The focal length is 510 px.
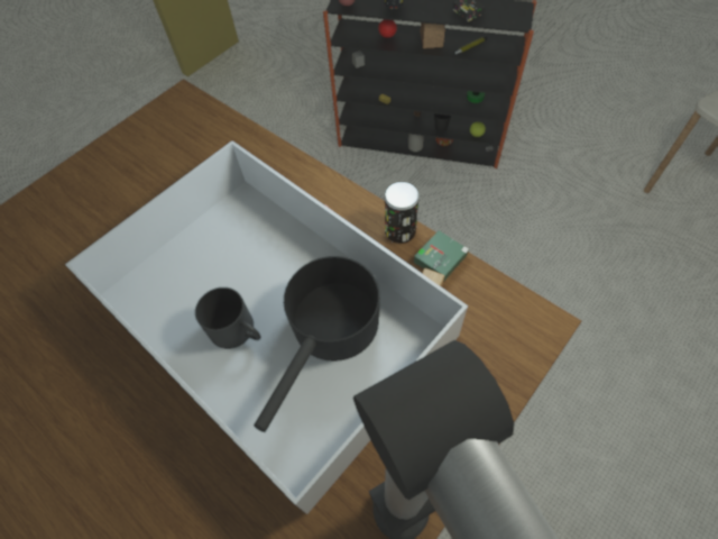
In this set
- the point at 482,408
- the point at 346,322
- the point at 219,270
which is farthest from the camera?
the point at 219,270

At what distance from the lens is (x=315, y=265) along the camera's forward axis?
93.7cm

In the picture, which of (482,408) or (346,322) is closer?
(482,408)

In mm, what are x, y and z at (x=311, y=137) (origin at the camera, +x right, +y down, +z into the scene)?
(-228, -631, 2424)

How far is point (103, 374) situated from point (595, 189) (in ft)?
6.604

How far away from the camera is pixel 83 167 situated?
3.974 ft

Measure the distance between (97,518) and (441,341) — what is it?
0.620 meters

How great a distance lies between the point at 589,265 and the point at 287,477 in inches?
62.40

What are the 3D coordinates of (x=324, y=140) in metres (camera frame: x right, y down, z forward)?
(-0.163, -0.611, 2.408)

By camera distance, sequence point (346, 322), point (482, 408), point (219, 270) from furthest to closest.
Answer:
point (219, 270) > point (346, 322) > point (482, 408)

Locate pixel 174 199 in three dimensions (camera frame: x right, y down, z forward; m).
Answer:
(-0.374, -0.142, 1.026)

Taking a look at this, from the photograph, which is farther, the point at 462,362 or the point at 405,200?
the point at 405,200

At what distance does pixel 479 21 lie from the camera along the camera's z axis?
5.732 ft

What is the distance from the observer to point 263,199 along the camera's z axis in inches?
44.48

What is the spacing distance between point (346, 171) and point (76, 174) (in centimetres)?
127.8

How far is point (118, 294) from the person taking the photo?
3.340ft

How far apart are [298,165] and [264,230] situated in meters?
0.197

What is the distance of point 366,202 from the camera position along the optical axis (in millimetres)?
1114

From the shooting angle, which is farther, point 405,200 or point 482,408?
point 405,200

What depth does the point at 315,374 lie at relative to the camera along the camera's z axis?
2.988 feet

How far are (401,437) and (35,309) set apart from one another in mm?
1003

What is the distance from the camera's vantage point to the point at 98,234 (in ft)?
3.624

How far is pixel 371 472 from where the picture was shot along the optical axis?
2.699ft
